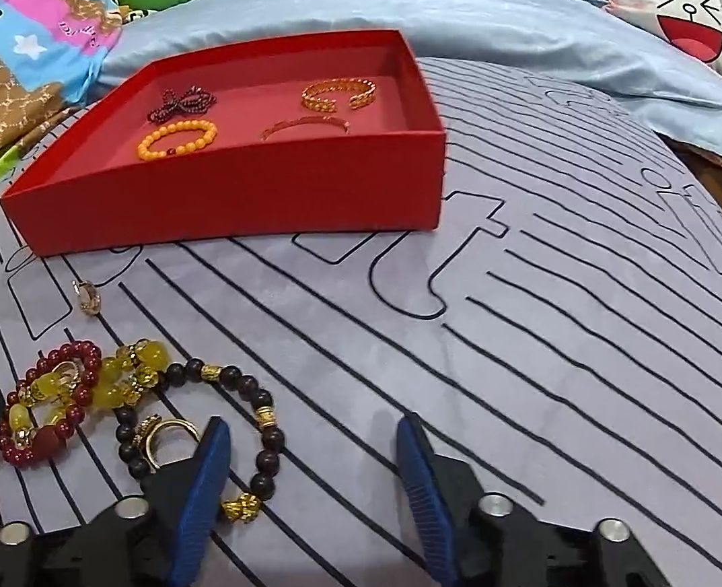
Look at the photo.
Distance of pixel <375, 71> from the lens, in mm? 349 mm
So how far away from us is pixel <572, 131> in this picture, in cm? 27.8 cm
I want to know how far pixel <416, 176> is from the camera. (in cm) 17.4 cm
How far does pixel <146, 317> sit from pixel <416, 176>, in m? 0.134 m
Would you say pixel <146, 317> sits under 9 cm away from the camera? nope
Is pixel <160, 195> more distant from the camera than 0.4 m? nope
